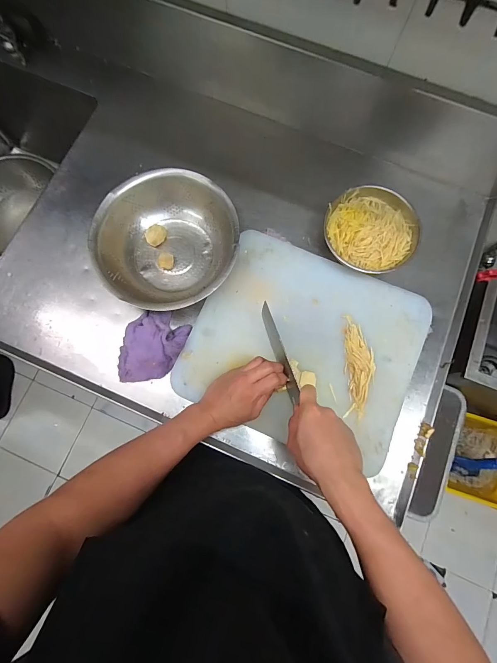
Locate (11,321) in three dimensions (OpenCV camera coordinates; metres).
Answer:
(-0.449, -0.019, 0.590)

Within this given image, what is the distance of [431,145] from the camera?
25.71 inches

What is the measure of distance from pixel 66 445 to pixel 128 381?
112.2 centimetres

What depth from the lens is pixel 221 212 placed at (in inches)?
22.87

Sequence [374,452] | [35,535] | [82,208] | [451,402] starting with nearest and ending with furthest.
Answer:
[35,535] → [374,452] → [82,208] → [451,402]

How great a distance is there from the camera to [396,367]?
1.830ft

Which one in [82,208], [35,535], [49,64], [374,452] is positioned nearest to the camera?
[35,535]

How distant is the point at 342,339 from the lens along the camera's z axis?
1.861ft

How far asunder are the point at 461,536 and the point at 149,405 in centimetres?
146.2

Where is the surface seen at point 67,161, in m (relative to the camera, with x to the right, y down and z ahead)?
(-0.383, -0.361, 0.660)

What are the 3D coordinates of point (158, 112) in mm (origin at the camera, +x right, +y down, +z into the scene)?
(-208, -503, 716)

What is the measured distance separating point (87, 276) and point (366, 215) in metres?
0.545

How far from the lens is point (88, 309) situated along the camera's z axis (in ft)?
1.966

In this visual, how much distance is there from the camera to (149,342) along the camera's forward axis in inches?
21.08

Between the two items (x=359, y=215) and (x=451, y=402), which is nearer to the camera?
(x=359, y=215)

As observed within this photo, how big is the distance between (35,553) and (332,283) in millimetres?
547

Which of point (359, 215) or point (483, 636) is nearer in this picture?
point (359, 215)

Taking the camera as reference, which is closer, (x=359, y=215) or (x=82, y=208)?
(x=359, y=215)

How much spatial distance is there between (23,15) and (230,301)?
2.528ft

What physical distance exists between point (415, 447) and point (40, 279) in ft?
2.504

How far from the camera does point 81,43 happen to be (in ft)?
2.278

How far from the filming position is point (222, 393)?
0.486 meters

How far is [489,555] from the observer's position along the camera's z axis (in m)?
1.273
